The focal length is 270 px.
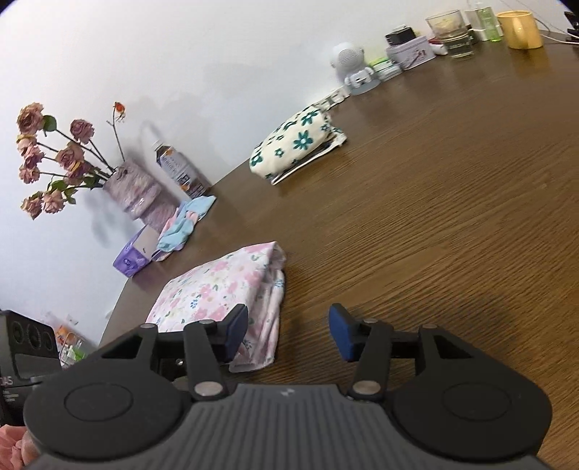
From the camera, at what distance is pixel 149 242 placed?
657 mm

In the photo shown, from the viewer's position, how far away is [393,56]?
19.77 inches

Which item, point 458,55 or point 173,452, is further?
point 458,55

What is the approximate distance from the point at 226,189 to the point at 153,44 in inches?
18.55

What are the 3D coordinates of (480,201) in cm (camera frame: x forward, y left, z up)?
(18.1, -15.8, 3.5)

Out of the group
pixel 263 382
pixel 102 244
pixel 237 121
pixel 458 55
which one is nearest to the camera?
pixel 263 382

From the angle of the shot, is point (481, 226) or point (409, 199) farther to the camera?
point (409, 199)

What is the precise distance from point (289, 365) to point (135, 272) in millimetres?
635

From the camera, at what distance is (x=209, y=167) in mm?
750

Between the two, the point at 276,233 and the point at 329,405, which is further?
the point at 276,233

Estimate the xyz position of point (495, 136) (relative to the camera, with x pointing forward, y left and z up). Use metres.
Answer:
(0.209, -0.220, 0.115)

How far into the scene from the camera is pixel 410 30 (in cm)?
44.9

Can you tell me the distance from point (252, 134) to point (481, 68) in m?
0.587

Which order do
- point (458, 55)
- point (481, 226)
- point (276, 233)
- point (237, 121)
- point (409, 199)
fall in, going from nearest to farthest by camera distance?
point (481, 226), point (409, 199), point (276, 233), point (458, 55), point (237, 121)

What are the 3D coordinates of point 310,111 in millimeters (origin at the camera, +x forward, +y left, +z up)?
(399, -34, 214)

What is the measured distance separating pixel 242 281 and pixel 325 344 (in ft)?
0.302

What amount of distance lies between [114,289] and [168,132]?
83.6 cm

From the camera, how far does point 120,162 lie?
0.717 metres

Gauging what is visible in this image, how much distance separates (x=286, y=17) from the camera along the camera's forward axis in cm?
49.0

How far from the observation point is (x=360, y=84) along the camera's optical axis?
1.803 feet

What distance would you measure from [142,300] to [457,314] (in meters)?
0.554

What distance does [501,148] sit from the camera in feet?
0.642

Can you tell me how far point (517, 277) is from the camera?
0.127 meters
